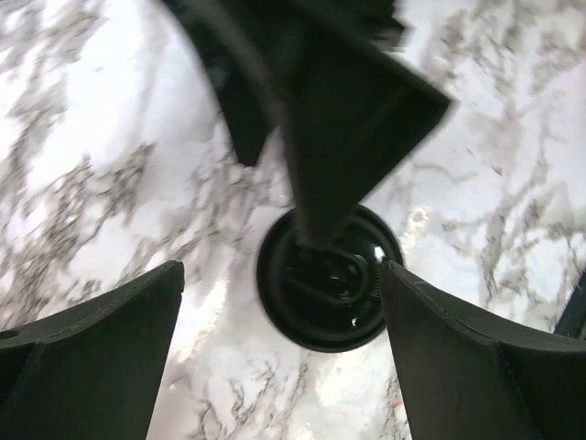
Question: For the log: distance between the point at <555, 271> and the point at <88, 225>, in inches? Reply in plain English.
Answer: Straight-line distance, the point at <555, 271> to the point at <88, 225>: 15.8 in.

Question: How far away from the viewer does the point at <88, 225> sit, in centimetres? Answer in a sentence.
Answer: The range from the camera to the point at <88, 225> is 29.3 cm.

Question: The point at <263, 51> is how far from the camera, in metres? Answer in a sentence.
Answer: The distance between the lens and the point at <263, 51> is 0.093 m.

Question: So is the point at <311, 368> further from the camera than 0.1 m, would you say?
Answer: yes

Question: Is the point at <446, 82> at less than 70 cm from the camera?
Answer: yes

